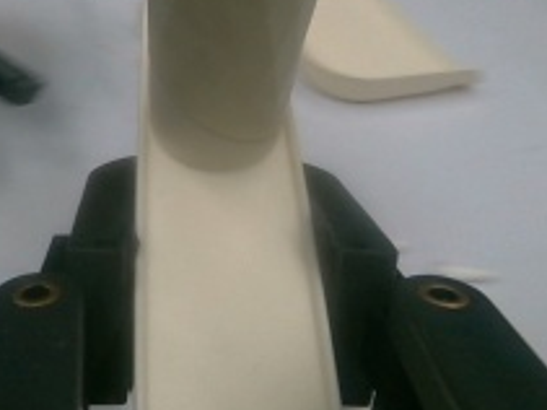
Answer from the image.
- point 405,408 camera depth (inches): 3
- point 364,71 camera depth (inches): 14
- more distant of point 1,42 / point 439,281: point 1,42
